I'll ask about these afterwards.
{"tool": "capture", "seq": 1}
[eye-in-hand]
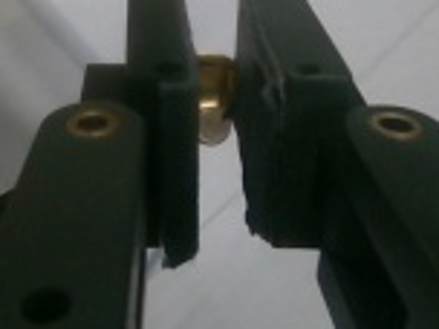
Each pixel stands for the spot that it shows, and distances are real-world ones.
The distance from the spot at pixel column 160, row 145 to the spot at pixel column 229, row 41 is 158 mm.
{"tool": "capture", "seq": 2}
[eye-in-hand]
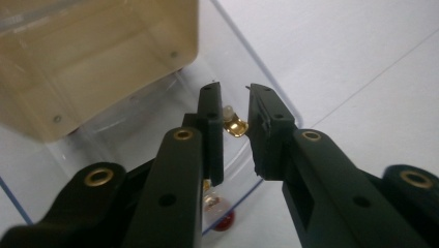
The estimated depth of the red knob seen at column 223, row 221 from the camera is 129 mm.
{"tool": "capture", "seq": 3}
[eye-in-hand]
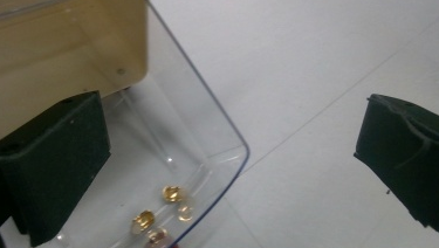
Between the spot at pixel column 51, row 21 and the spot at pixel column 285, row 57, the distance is 199 mm.
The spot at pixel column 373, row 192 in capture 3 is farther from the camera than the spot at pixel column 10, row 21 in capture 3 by 26 mm.
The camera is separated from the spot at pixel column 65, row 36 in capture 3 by 180 mm.
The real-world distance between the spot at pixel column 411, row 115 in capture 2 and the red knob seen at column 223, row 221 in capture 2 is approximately 184 mm.
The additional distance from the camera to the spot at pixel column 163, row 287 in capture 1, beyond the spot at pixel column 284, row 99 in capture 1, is 120 mm.
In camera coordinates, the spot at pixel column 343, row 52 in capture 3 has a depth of 269 mm.
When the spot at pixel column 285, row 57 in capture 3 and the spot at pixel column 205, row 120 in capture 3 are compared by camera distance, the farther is the spot at pixel column 285, row 57 in capture 3.
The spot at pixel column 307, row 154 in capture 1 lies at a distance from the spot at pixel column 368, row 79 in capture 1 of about 164 mm.
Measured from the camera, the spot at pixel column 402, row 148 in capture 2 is 177 mm away.
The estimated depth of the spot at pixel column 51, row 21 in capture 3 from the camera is 183 mm.
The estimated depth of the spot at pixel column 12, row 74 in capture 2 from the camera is 157 mm.
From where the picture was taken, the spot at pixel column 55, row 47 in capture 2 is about 169 mm away.
